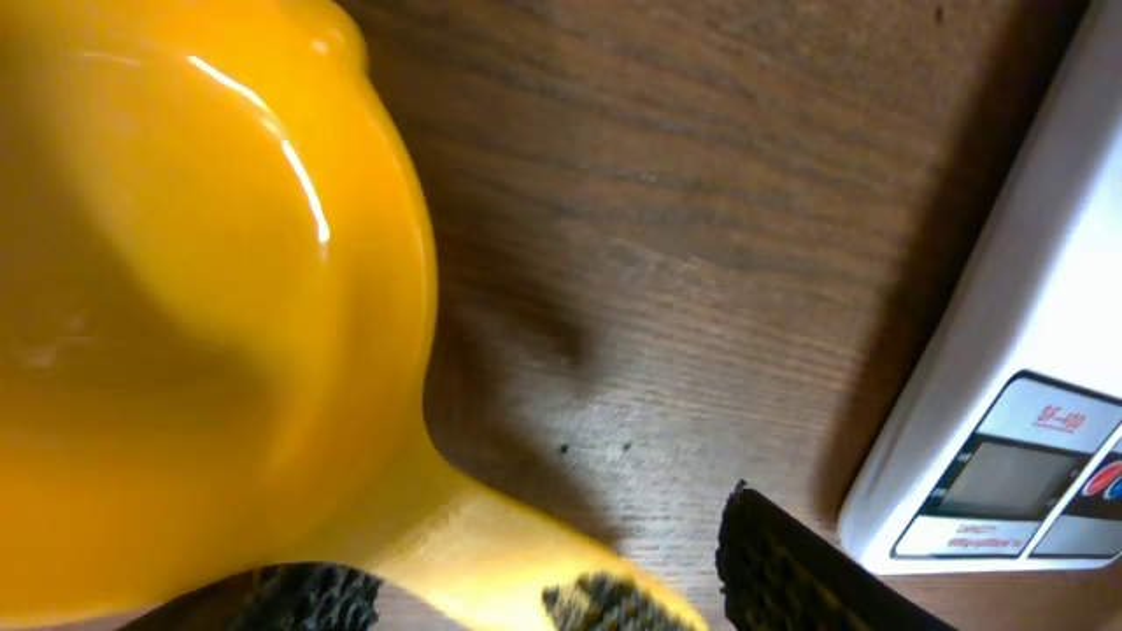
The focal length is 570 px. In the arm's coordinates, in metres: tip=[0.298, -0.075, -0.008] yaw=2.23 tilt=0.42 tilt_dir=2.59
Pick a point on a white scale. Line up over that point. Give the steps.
White scale: pixel (987, 491)
Spot straight below the gripper: (532, 479)
Error right in the picture ≈ 0.114 m
Error up in the picture ≈ -0.021 m
Picture right, in the arm's axes = (cos(yaw), sin(yaw)) = (cos(2.23), sin(2.23)) = (-0.612, 0.790)
Picture up, in the arm's axes = (-sin(yaw), cos(yaw)) = (-0.790, -0.612)
Move = error right × picture right + error up × picture up = 0.114 × (-0.612, 0.790) + (-0.021) × (-0.790, -0.612) = (-0.053, 0.103) m
Target = tip + move = (0.298, -0.075) + (-0.053, 0.103) = (0.245, 0.028) m
Length of the move = √((-0.053)² + 0.103²) = 0.116 m
Lined up before the move (within 0.02 m)? 0.116 ≥ 0.02, so no
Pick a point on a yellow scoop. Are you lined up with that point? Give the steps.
Yellow scoop: pixel (220, 272)
Spot straight below the gripper: (532, 479)
Error right in the picture ≈ -0.044 m
Error up in the picture ≈ 0.044 m
Picture right, in the arm's axes = (cos(yaw), sin(yaw)) = (cos(2.23), sin(2.23)) = (-0.612, 0.790)
Picture up, in the arm's axes = (-sin(yaw), cos(yaw)) = (-0.790, -0.612)
Move = error right × picture right + error up × picture up = -0.044 × (-0.612, 0.790) + 0.044 × (-0.790, -0.612) = (-0.008, -0.062) m
Target = tip + move = (0.298, -0.075) + (-0.008, -0.062) = (0.290, -0.137) m
Length of the move = √((-0.008)² + (-0.062)²) = 0.063 m
Lined up (within 0.02 m)? 0.063 ≥ 0.02, so no
